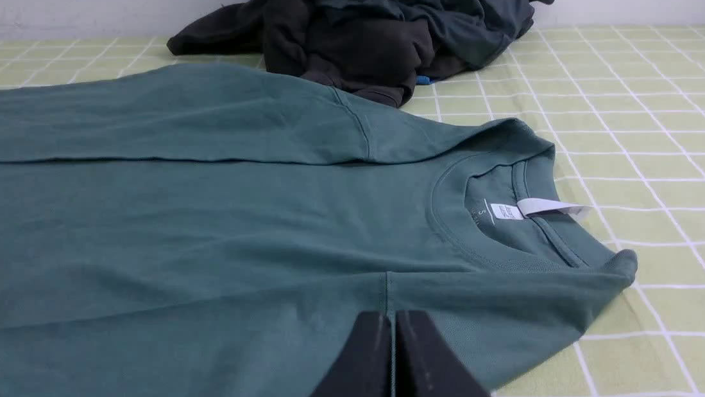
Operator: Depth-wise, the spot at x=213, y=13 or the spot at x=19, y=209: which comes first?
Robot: the spot at x=19, y=209
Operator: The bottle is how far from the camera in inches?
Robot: bottle not found
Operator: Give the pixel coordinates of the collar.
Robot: x=498, y=244
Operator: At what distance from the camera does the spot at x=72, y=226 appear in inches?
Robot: 15.8 in
